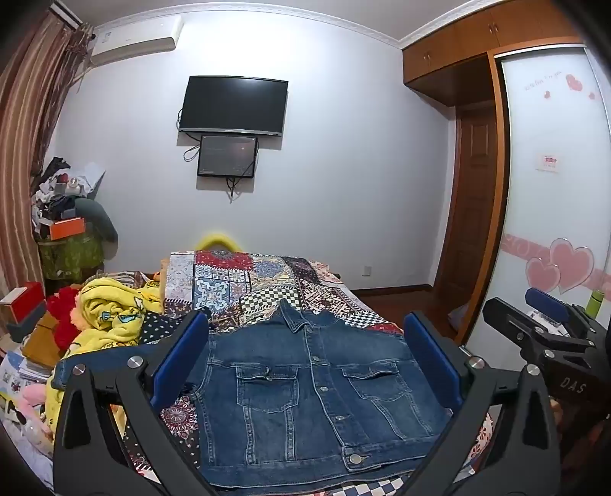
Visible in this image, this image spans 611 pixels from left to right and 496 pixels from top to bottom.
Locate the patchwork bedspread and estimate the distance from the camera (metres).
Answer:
(244, 282), 0.851 metres

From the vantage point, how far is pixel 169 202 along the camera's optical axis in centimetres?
143.5

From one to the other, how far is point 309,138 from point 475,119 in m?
1.633

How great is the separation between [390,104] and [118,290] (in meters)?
2.206

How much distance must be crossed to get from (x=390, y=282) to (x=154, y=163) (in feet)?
7.472

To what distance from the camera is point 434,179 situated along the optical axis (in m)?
2.008

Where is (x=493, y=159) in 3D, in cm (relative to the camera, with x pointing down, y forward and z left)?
(-74.9, 143.1, -161.6)

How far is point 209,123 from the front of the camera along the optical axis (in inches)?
51.49

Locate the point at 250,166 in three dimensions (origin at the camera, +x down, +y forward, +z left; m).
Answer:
(-0.530, 1.469, 0.367)

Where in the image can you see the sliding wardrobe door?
[554, 191]

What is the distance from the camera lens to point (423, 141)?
73.33 inches

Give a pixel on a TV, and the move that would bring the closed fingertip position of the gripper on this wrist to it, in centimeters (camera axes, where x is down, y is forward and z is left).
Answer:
(234, 105), offset (-98.1, 118.9, 48.0)

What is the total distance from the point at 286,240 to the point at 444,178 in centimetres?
173.5

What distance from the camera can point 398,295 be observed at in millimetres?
2164

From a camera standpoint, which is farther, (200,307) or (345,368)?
(200,307)

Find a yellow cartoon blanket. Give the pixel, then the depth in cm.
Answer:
[115,317], 44.5 cm

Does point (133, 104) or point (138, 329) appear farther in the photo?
point (133, 104)

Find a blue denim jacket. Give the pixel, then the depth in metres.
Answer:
(313,397), 0.358 metres

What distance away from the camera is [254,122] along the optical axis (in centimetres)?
139.5

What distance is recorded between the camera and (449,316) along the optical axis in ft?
5.153

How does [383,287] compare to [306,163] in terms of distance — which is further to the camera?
[383,287]

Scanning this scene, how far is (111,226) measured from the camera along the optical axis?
1.252m
